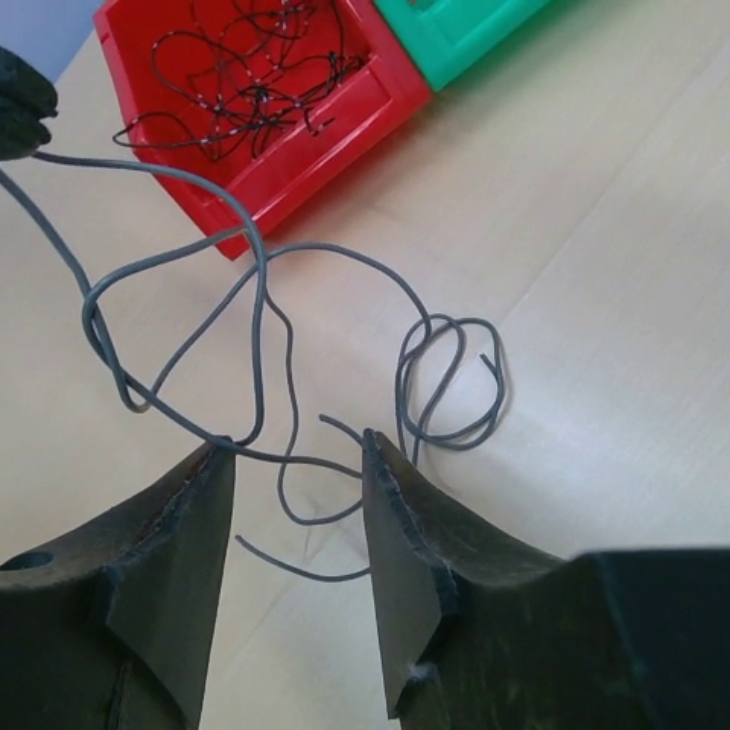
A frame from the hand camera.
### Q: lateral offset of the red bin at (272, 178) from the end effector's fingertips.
1.4 cm to the left to line up with the red bin.

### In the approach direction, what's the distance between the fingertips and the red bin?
16.2 cm or so.

